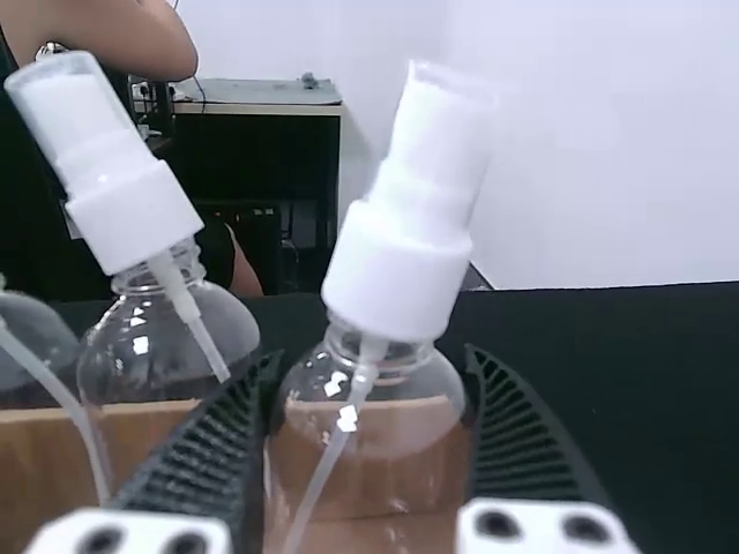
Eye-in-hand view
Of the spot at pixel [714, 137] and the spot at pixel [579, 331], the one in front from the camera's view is the spot at pixel [579, 331].
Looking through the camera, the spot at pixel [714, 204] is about 60.1 centimetres away.
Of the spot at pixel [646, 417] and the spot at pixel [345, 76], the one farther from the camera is the spot at pixel [345, 76].
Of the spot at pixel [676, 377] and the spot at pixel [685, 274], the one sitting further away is the spot at pixel [685, 274].
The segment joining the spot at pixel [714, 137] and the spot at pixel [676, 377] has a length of 45.2 centimetres.
